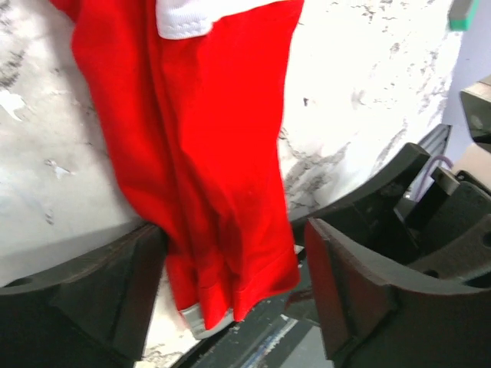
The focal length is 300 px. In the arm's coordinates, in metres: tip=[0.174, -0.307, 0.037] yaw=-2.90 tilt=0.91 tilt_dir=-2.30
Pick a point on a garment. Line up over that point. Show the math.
Garment: at (188, 103)
Going straight down, the gripper lands at: (234, 225)
Gap right in the image ~ -0.021 m
Gap up in the image ~ 0.061 m
Image right, in the arm's axes = (cos(yaw), sin(yaw)) = (cos(-2.90), sin(-2.90)) = (-0.971, -0.239)
Image up, in the arm's axes = (-sin(yaw), cos(yaw)) = (0.239, -0.971)
Move = gap right * image right + gap up * image up = -0.021 * (-0.971, -0.239) + 0.061 * (0.239, -0.971) = (0.035, -0.054) m
Goal = tip + move = (0.174, -0.307) + (0.035, -0.054) = (0.209, -0.361) m
Length of the move = sqrt(0.035**2 + (-0.054)**2) = 0.064 m
Lined up before moving (within 0.02 m)? 0.064 >= 0.02, so no
